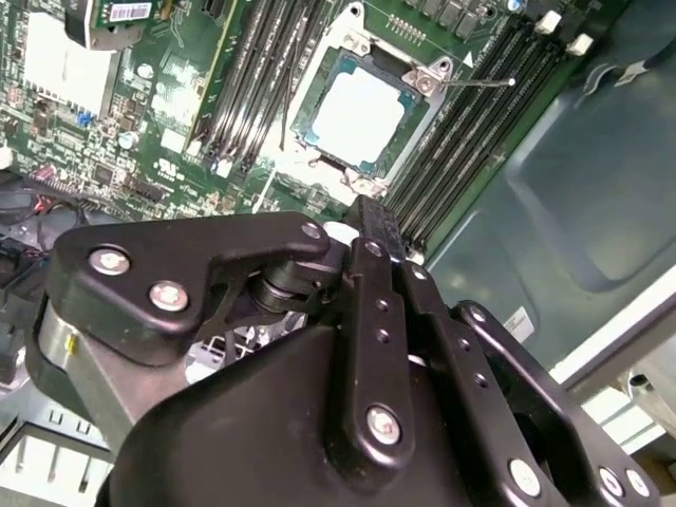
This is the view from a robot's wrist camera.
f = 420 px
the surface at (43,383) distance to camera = 8.1 centimeters
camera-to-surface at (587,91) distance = 21.5 centimeters
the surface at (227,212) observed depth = 29.3 centimeters
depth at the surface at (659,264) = 13.2 centimeters
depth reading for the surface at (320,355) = 8.2 centimeters
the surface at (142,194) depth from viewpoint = 28.9 centimeters
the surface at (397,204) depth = 27.7 centimeters
